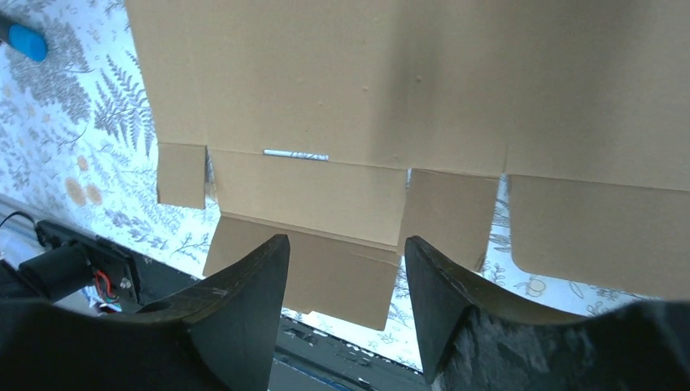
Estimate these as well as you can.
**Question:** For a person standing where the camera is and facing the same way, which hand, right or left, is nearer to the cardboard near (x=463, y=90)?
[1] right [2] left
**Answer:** 1

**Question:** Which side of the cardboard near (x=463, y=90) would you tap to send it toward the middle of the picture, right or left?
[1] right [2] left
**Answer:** 1

